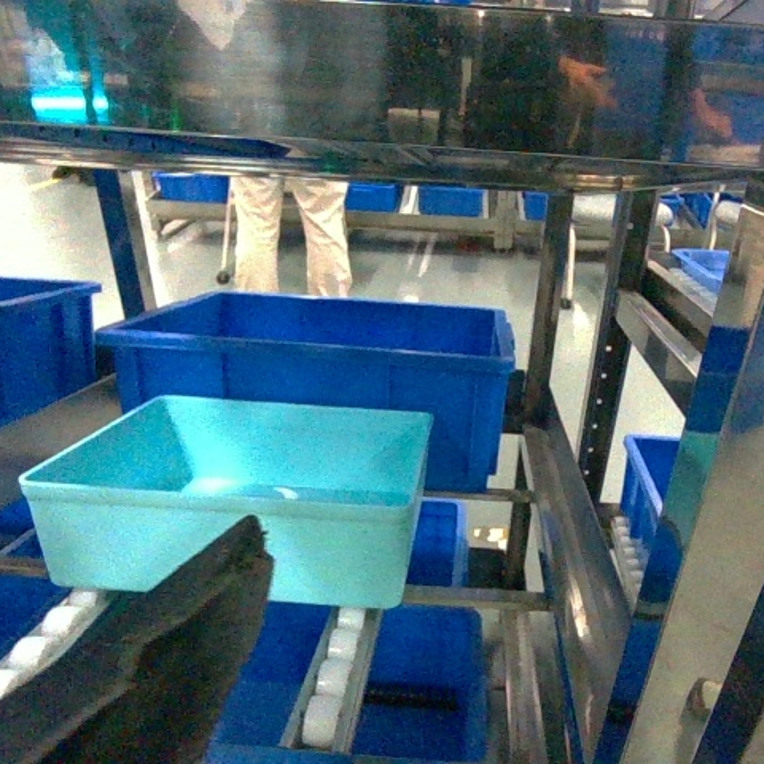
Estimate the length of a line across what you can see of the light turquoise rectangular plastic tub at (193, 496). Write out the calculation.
Actual size: about 31.8 cm
Edge pixels: (21, 484), (418, 512)
Apparent size = sqrt((418 - 21)^2 + (512 - 484)^2) = 398 px
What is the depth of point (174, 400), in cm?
72.4
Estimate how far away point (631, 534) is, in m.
1.138
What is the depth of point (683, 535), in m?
0.280
